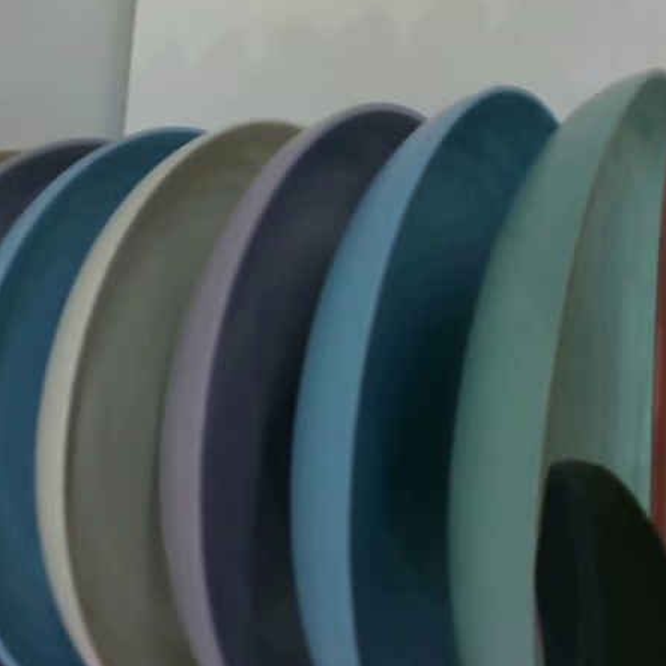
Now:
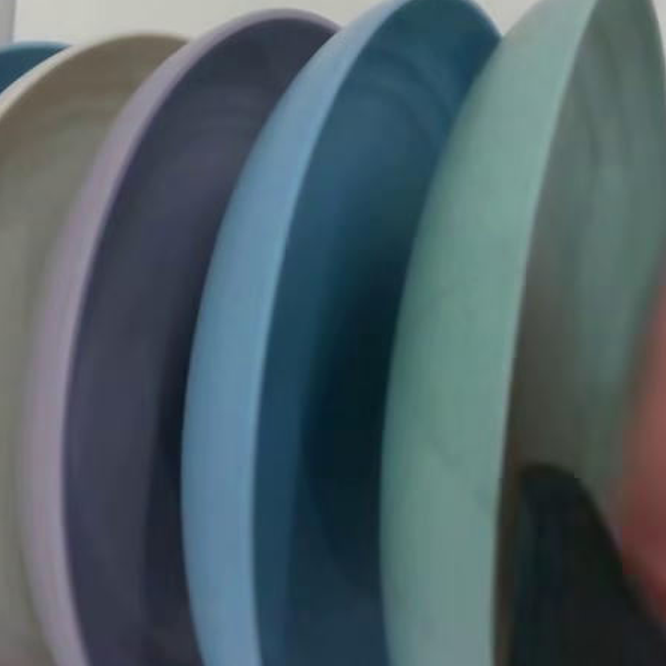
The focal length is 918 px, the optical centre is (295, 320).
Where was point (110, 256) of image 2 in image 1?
[236, 308]
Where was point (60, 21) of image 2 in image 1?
[165, 92]
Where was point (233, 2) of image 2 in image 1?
[319, 75]
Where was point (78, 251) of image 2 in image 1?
[213, 305]
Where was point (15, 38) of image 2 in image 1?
[125, 106]
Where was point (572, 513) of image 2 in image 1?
on the gripper
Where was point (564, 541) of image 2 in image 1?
on the gripper
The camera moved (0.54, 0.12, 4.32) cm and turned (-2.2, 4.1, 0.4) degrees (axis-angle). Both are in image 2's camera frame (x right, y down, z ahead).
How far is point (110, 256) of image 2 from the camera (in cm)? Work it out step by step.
Match in image 1: (236, 308)
Lens distortion: small
With the camera's turn undone = (236, 308) rotated by (2.2, -4.1, -0.4) degrees = (169, 273)
Disparity in x = 169 - 110 = 59 px
Pixels from centre = 169 - 295 = -126 px
Depth = (focal length × move right - pixels from centre × move ahead) / disparity = (918 × 0.54 - (-126) × 4.32) / 59 = (495.72 - (-544.32)) / 59 = 1040.04 / 59 = 17.6 cm
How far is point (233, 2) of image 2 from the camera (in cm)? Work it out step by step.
Match in image 1: (319, 75)
Lens distortion: small
With the camera's turn undone = (319, 75) rotated by (2.2, -4.1, -0.4) degrees = (251, 37)
Disparity in y = 37 - 2 = 35 px
Pixels from centre = 37 - 320 = -283 px
Depth = (focal length × move down - pixels from centre × move ahead) / disparity = (918 × 0.12 - (-283) × 4.32) / 35 = (110.16 - (-1222.56)) / 35 = 1332.72 / 35 = 38.1 cm
